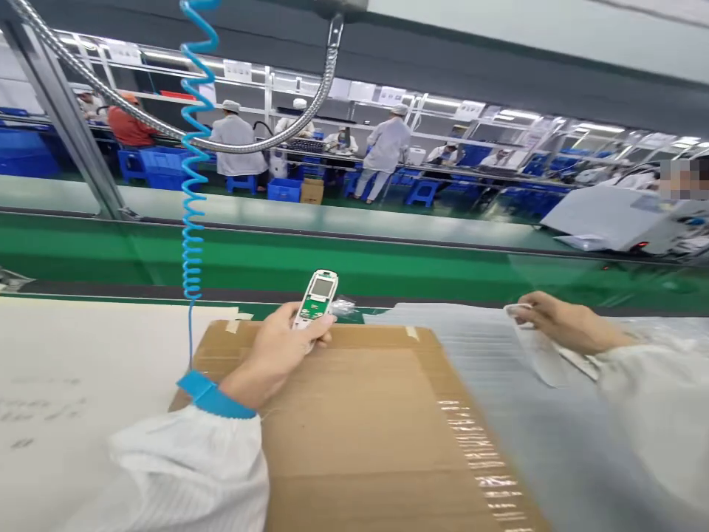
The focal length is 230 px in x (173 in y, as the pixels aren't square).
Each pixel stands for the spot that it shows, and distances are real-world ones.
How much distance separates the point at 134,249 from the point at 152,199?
118.3cm

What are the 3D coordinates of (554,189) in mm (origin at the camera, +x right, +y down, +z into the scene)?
(4787, -2486, 6483)

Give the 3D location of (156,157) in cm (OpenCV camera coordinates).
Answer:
(-258.5, -189.1, 258.9)

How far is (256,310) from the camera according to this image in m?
0.371

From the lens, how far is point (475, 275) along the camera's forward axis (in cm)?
145.0

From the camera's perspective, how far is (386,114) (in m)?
3.191

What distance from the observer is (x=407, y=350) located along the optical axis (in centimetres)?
37.1

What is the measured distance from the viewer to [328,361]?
0.312m

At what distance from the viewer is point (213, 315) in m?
0.340

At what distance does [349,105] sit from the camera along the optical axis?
10.634 ft

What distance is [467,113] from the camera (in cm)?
356.2

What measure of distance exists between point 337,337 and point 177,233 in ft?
2.289

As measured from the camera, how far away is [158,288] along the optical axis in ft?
2.019

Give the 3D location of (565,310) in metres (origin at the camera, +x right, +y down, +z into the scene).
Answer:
(0.278, 0.078, 0.362)
